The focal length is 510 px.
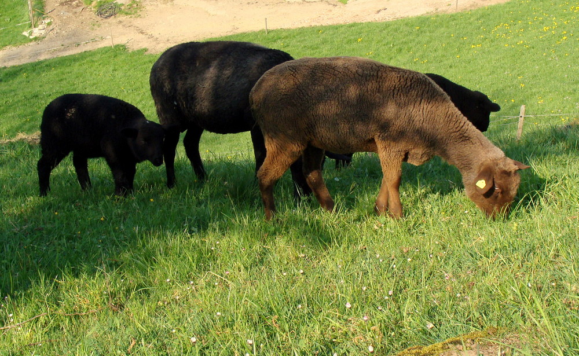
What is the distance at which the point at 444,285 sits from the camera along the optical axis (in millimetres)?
4168

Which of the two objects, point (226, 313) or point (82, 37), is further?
point (82, 37)

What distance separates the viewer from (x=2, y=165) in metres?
10.4

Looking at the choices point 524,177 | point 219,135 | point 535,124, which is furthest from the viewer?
point 219,135

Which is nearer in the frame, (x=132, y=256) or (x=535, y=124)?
(x=132, y=256)

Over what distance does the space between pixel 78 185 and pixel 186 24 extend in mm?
30787

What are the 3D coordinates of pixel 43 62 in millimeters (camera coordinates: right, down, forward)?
(-15443, -7276, 32062)

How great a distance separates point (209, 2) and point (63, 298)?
129ft

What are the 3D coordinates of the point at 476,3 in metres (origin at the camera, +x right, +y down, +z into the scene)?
(12.25, -11.43, 33.47)

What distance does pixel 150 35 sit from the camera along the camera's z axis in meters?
35.4

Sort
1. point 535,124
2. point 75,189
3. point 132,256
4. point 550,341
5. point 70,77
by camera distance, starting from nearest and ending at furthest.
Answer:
1. point 550,341
2. point 132,256
3. point 75,189
4. point 535,124
5. point 70,77

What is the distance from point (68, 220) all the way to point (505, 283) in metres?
5.12

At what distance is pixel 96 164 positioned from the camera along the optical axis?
33.6 ft

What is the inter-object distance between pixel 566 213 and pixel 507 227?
72cm

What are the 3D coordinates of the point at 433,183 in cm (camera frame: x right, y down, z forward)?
(198, 8, 700)

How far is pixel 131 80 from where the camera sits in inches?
1098

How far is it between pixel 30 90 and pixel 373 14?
22179mm

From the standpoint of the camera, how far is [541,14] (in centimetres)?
2953

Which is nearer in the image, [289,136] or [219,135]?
[289,136]

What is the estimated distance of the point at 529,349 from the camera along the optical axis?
303 centimetres

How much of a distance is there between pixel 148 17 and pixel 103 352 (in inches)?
1515

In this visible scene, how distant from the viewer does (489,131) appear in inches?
567

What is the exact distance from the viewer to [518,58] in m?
25.0
